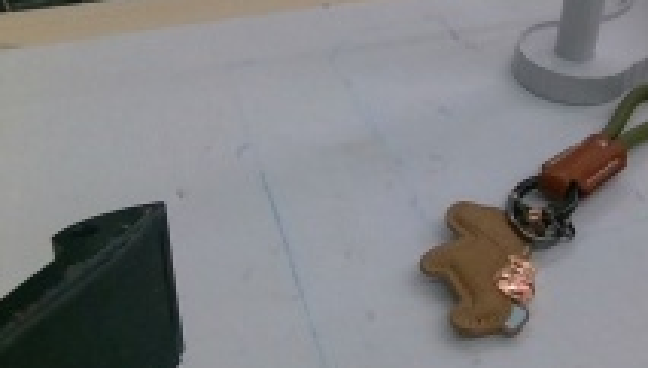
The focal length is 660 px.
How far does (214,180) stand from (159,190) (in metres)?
0.021

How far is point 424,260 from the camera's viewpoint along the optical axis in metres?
0.230

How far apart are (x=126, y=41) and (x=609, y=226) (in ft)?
0.855

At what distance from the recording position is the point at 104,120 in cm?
31.4

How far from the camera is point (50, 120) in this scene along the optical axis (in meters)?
0.316

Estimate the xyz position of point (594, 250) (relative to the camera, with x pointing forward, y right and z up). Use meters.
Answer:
(0.239, 0.103, -0.025)

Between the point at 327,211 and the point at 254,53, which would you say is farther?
the point at 254,53

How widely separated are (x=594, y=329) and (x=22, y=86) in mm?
279

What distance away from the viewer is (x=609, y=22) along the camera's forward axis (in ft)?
1.115

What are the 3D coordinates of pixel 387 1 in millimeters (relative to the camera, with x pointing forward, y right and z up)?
(390, 39, 108)

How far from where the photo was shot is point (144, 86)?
33.2 cm

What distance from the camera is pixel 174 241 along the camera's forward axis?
0.256 m

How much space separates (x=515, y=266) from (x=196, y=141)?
0.149m

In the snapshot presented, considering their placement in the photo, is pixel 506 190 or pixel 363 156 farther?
pixel 363 156

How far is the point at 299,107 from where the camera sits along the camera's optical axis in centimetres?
31.5

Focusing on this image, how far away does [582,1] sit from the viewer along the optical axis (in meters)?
0.295

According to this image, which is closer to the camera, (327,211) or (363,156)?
(327,211)

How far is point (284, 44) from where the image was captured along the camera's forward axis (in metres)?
0.357

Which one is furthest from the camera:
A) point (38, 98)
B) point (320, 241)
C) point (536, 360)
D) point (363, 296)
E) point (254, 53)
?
point (254, 53)

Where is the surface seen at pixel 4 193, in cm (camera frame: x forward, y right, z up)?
(28.1, -12.3, -0.4)

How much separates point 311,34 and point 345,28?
0.063 ft

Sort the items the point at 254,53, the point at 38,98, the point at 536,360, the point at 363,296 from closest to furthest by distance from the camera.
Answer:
the point at 536,360 < the point at 363,296 < the point at 38,98 < the point at 254,53

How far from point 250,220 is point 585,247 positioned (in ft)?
0.422
